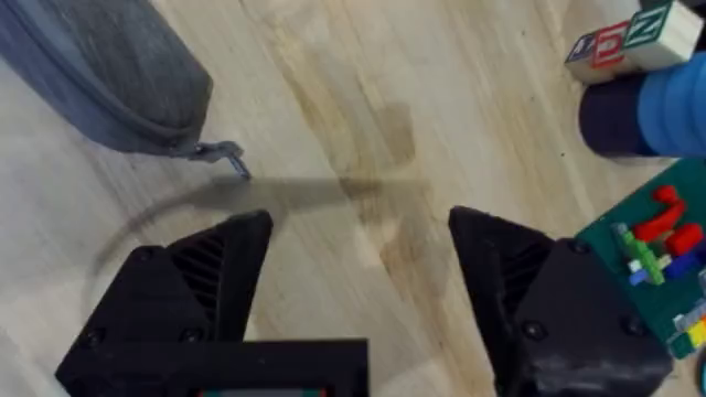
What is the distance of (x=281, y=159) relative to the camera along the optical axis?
0.940 feet

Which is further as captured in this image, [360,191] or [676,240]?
[676,240]

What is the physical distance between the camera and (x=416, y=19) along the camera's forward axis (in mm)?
305

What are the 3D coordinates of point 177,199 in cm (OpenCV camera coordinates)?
(-12.1, 0.5, 27.0)

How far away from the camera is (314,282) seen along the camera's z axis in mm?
300

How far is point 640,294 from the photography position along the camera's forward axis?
383 mm

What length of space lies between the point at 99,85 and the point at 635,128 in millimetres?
349

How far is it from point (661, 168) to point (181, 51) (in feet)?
1.382

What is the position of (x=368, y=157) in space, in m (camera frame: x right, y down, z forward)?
(0.008, -0.026, 0.303)

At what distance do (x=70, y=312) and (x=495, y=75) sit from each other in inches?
13.76

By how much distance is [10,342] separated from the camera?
25.1 cm

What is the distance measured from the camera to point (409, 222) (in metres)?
0.316

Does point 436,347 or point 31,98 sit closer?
point 31,98

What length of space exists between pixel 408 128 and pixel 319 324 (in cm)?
16.4

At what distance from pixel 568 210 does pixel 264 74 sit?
0.280 metres

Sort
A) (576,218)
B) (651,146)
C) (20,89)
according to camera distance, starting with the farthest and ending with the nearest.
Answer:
1. (576,218)
2. (651,146)
3. (20,89)

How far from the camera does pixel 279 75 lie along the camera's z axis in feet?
0.924

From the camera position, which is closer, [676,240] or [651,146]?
[651,146]

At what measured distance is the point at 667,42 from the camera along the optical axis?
25.9cm

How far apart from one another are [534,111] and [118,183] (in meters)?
0.319

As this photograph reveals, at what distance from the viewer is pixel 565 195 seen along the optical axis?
354 millimetres

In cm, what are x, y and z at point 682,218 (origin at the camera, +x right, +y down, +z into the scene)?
(30.8, 2.5, 38.2)

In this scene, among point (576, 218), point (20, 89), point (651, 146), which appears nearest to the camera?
point (20, 89)
